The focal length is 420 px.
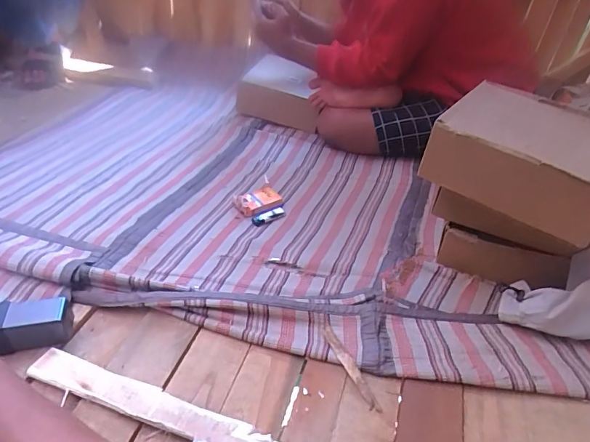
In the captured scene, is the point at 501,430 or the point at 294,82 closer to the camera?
the point at 501,430

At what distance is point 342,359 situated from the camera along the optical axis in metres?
0.630

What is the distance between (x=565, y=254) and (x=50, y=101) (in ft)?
4.699

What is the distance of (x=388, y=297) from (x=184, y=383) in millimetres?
352

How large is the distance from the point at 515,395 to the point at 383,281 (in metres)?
0.260

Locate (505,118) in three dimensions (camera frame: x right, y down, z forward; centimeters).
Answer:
(33.5, -16.3, 67.4)

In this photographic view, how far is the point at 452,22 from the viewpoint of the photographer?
3.404ft

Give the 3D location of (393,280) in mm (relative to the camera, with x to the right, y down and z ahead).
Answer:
(178, 108, 764)

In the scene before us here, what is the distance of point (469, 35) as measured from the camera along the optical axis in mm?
1072

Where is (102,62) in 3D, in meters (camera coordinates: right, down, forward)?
(-0.651, -0.537, 1.431)

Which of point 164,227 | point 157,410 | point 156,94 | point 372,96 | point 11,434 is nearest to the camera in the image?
point 11,434

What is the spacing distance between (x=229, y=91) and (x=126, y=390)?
93.3 centimetres

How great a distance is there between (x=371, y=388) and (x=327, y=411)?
7.4 centimetres

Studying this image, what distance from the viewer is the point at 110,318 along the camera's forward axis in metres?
0.686

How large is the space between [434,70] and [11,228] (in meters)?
1.029

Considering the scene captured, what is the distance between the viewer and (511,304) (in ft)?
2.273

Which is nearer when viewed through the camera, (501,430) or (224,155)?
(501,430)

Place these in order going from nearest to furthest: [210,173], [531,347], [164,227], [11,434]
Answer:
[11,434], [531,347], [164,227], [210,173]

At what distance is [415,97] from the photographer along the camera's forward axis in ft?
3.750

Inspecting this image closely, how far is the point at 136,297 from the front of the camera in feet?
2.273

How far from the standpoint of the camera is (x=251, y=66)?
1.382 m

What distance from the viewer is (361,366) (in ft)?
2.071
